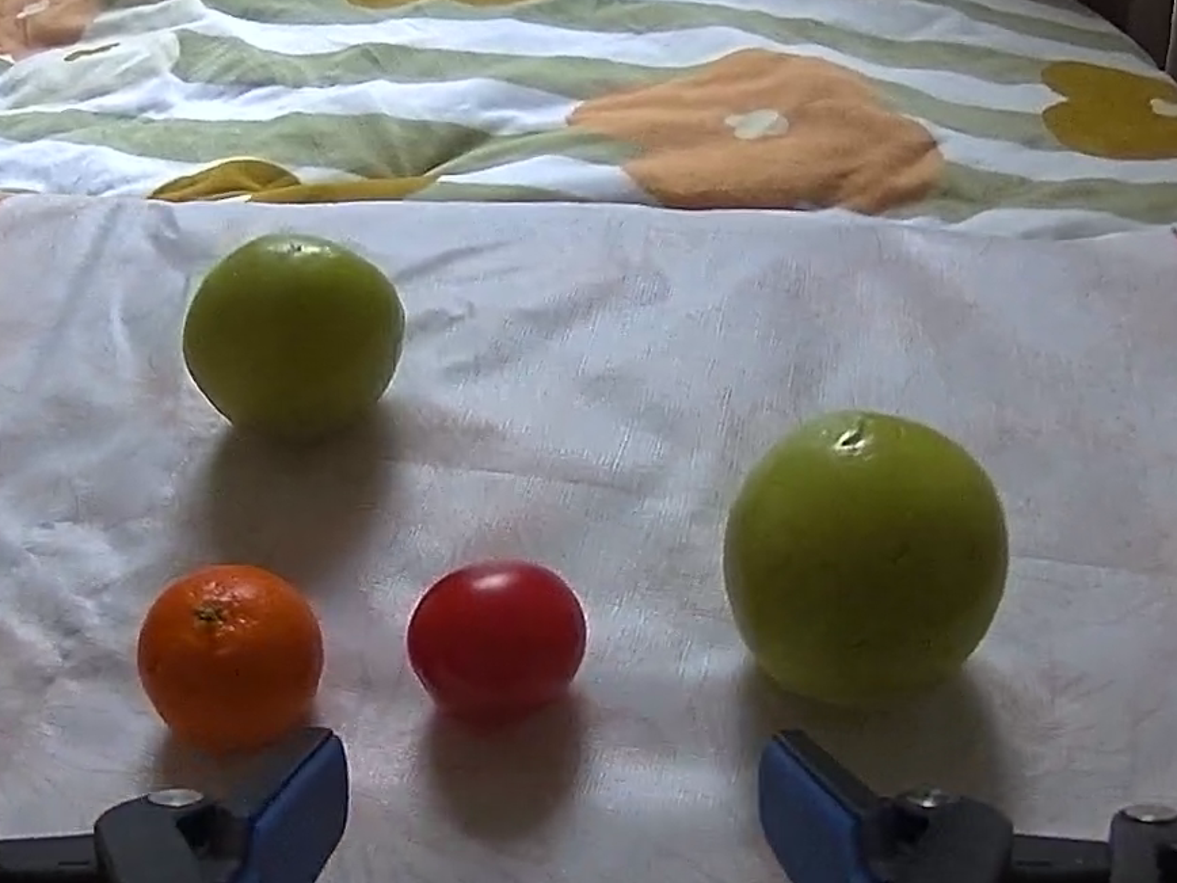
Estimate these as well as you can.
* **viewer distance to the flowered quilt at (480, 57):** 33 inches
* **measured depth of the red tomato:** 7 inches
